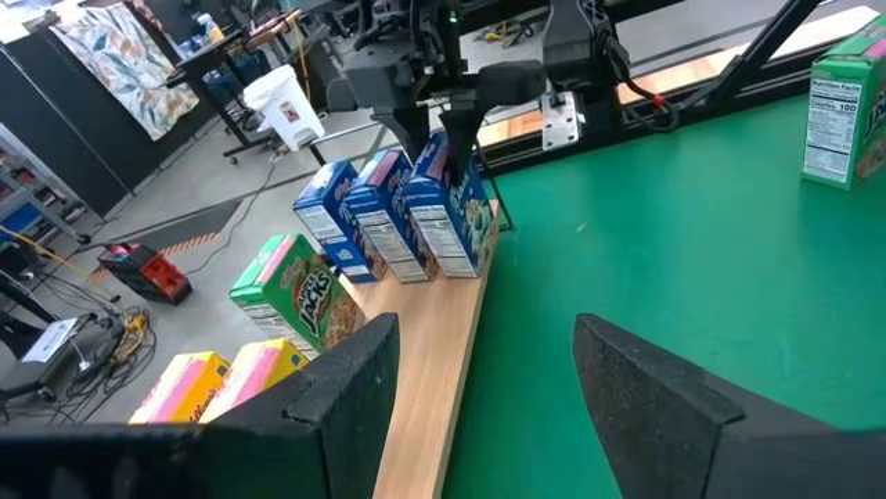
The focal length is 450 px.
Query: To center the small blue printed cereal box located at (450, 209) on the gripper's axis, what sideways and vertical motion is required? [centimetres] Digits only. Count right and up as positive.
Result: (-0.8, -4.6)
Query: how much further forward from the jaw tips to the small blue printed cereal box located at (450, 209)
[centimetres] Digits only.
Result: 30.0
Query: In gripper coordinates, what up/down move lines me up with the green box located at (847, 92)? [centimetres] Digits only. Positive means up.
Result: 5.5
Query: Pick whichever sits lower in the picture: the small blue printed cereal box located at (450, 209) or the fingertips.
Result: the fingertips
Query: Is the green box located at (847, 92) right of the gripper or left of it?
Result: right
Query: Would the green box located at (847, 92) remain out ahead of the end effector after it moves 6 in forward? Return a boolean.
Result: true
